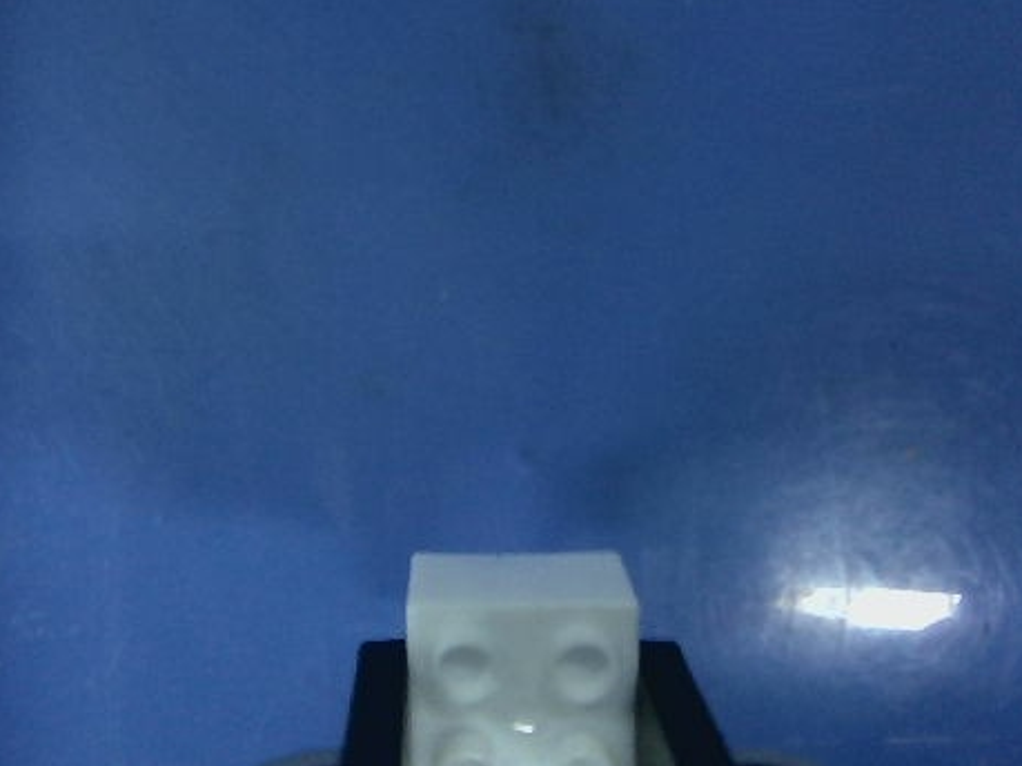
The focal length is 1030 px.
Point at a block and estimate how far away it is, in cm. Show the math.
Pixel: (524, 642)
Edges: (409, 682), (634, 685)
Size in pixels = sqrt((634 - 409)**2 + (685 - 682)**2) = 225 px
Real size ~ 3.1 cm
Depth = focal length * real size / size in pixels = 1030 * 3.1 / 225 = 14.2 cm
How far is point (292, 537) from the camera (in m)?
0.182
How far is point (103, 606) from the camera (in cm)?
18.5
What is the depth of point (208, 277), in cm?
17.7
